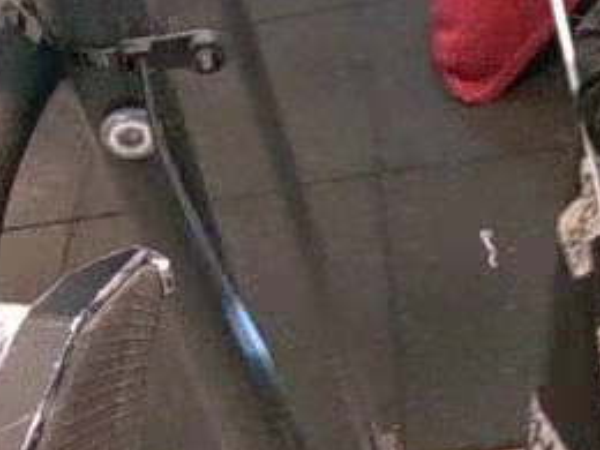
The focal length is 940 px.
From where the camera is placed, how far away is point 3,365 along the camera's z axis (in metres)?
0.087

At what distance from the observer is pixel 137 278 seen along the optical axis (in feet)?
0.345

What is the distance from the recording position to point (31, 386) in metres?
0.083

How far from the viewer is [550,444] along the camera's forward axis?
561mm
